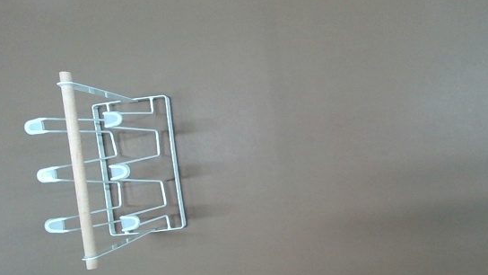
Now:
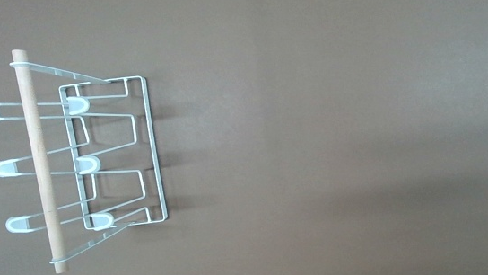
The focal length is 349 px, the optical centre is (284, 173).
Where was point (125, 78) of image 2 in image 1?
[151, 97]
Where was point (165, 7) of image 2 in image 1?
[188, 34]
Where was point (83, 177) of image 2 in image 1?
[110, 187]
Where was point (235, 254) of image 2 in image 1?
[248, 261]
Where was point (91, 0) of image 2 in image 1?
[123, 29]
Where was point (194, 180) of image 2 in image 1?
[211, 190]
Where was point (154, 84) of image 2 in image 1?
[177, 102]
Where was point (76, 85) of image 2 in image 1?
[107, 104]
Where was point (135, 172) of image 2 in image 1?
[158, 182]
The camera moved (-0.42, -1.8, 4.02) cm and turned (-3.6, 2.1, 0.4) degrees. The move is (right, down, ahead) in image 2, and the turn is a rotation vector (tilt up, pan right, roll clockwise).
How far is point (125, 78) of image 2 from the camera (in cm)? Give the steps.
Match in image 1: (151, 97)
Lens distortion: small
With the camera's turn undone = (151, 97) rotated by (3.6, -2.1, -0.4) degrees = (133, 73)
Disparity in x = 133 - 125 = 8 px, too small to triangulate
Depth by eye ≈ 52.7 cm
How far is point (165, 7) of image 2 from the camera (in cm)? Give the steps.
Match in image 1: (188, 34)
Lens distortion: small
With the camera's turn undone = (188, 34) rotated by (3.6, -2.1, -0.4) degrees = (170, 7)
Disparity in x = 170 - 165 = 5 px, too small to triangulate
Depth by eye ≈ 51.6 cm
